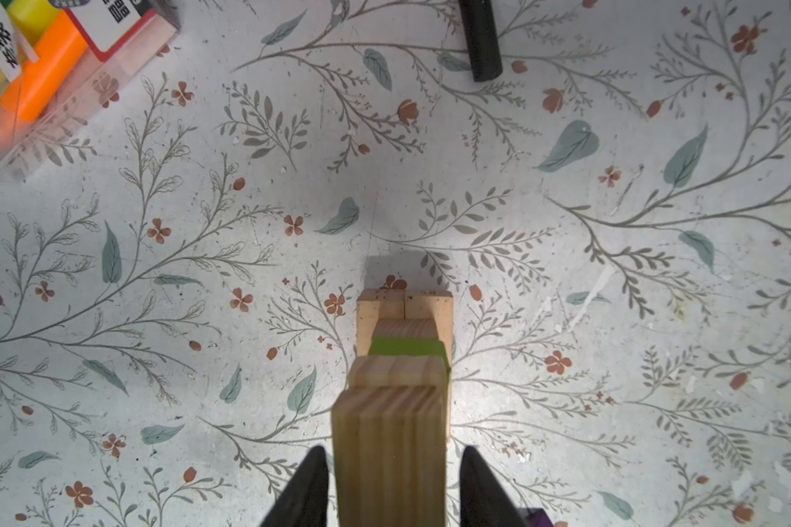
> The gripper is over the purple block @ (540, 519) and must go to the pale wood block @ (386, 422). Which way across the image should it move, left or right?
Left
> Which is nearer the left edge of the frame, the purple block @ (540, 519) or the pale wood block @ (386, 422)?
The pale wood block
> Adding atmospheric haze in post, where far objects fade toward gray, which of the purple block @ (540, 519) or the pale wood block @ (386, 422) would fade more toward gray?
The purple block
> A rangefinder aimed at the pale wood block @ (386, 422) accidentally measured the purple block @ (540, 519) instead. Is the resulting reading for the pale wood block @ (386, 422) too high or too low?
Too high
